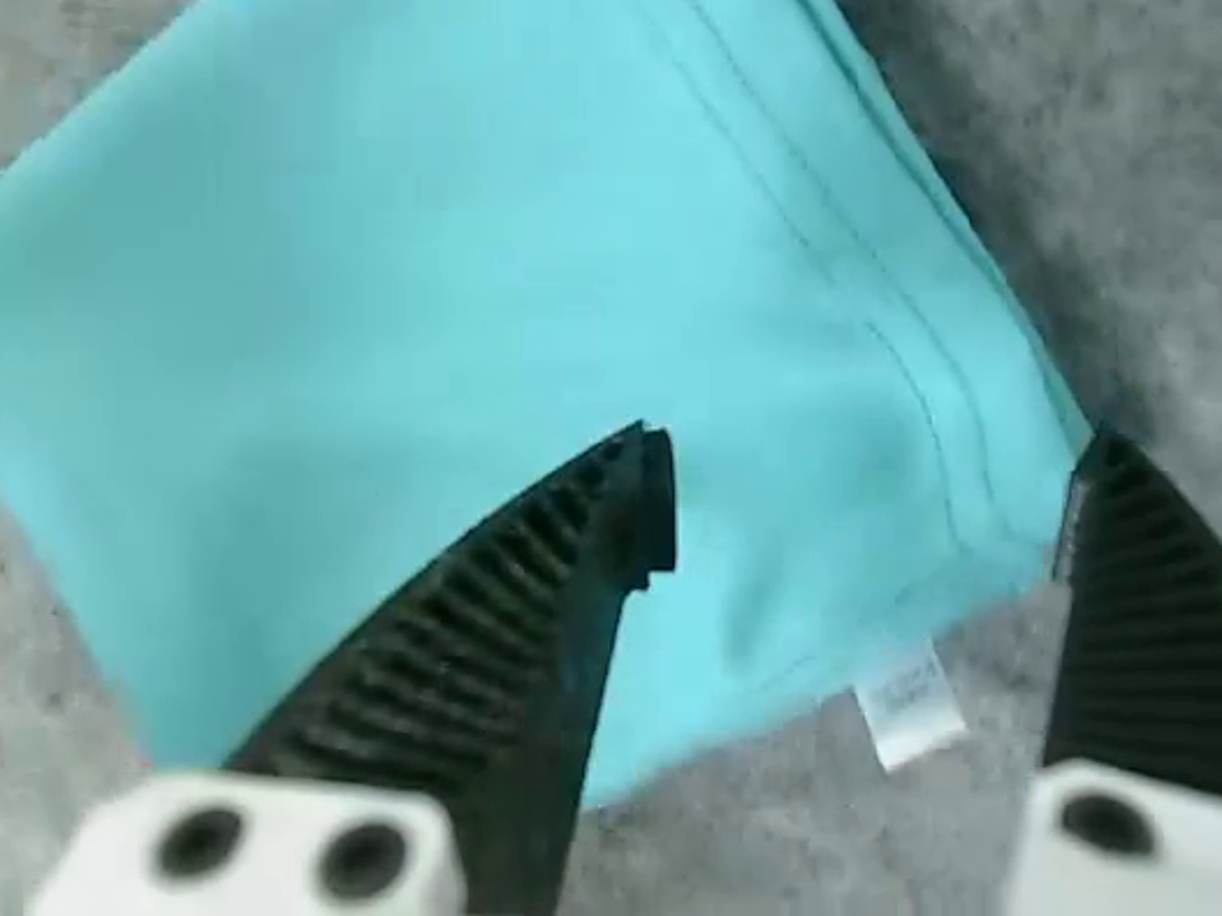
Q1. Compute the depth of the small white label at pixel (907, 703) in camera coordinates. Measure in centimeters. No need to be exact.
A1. 18 cm from the camera.

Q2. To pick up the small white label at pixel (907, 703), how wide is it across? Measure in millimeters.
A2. I'd estimate 17 mm.

